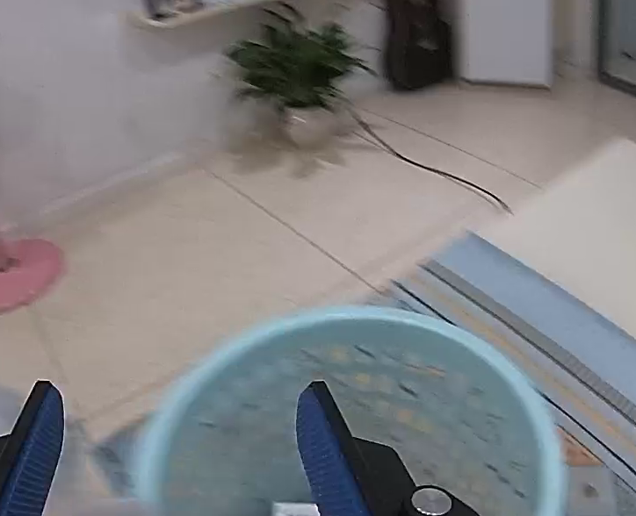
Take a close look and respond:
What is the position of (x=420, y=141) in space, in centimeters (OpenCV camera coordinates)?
(40.0, -43.4, 201.2)

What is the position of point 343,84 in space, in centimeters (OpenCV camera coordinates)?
(13.5, -74.7, 228.3)

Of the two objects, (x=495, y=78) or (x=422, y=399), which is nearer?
(x=422, y=399)

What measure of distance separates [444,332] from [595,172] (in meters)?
0.860

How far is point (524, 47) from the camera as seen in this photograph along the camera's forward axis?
2262 mm

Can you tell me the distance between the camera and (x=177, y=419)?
0.343m

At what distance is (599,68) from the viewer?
246.6cm

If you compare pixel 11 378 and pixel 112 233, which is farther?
pixel 112 233

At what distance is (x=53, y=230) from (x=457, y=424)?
1674 millimetres

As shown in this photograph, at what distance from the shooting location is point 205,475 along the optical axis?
1.234 feet

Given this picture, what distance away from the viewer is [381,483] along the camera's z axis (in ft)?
0.286

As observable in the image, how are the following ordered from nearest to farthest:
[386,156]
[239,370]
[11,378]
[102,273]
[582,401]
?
[239,370]
[582,401]
[11,378]
[102,273]
[386,156]

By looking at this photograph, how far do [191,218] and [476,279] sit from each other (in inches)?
43.86

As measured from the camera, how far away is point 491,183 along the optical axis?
1.768m

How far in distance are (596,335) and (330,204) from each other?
111.6 cm

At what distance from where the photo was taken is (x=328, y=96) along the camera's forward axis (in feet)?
6.283

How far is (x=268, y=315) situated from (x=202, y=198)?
626 mm

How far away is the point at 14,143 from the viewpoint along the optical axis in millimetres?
1530

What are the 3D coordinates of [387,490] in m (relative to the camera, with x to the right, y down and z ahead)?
(0.013, 0.039, 0.086)

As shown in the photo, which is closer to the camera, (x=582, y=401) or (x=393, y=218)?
(x=582, y=401)

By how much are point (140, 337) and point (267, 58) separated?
1065mm

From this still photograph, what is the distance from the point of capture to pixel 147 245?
1.606 m

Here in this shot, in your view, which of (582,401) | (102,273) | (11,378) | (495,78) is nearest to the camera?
(582,401)
